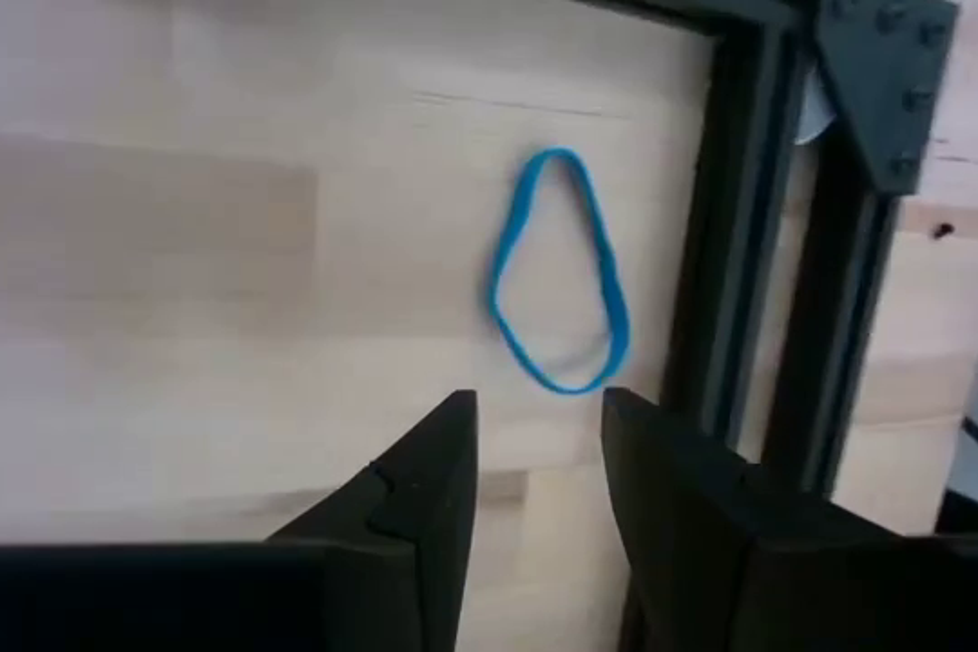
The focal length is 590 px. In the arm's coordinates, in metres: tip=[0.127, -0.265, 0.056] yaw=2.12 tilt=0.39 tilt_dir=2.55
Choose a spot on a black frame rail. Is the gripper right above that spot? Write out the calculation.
Black frame rail: pixel (745, 272)
Where the gripper would land: (453, 344)
Offset right in the picture ≈ 0.094 m
Offset up in the picture ≈ 0.020 m
Picture right, in the arm's axes = (cos(yaw), sin(yaw)) = (cos(2.12), sin(2.12)) = (-0.522, 0.853)
Picture up, in the arm's axes = (-sin(yaw), cos(yaw)) = (-0.853, -0.522)
Move = offset right · picture right + offset up · picture up = 0.094 · (-0.522, 0.853) + 0.020 · (-0.853, -0.522) = (-0.066, 0.070) m
Target = tip + move = (0.127, -0.265) + (-0.066, 0.070) = (0.061, -0.195) m
Length of the move = √((-0.066)² + 0.070²) = 0.096 m
Lined up (within 0.02 m)? 0.096 ≥ 0.02, so no
